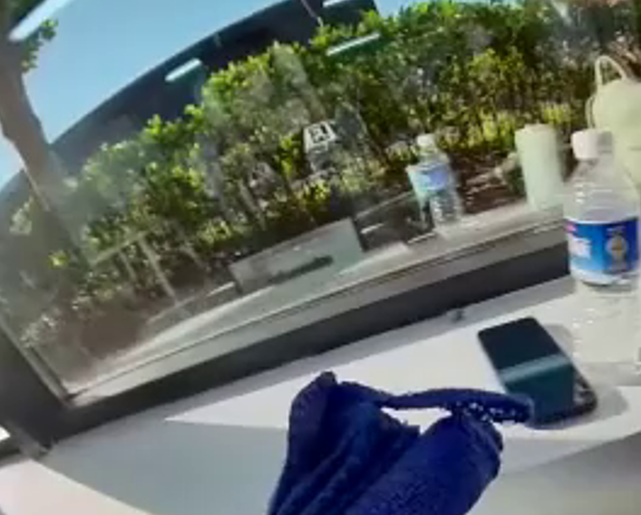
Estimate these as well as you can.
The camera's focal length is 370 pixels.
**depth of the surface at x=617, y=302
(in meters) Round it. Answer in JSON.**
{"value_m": 0.28}

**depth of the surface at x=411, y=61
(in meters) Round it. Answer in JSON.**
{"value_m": 0.57}

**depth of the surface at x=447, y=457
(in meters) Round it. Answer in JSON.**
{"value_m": 0.08}

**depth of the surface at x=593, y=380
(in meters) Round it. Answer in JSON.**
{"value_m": 0.31}

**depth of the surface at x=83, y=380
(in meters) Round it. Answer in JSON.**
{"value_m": 0.70}

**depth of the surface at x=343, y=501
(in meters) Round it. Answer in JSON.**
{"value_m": 0.08}

